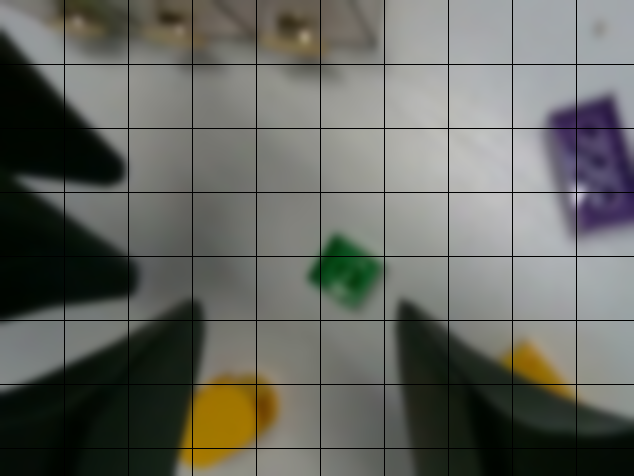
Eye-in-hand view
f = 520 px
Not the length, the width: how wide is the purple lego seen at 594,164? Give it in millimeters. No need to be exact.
About 39 mm
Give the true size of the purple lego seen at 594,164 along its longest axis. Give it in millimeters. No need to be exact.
About 64 mm
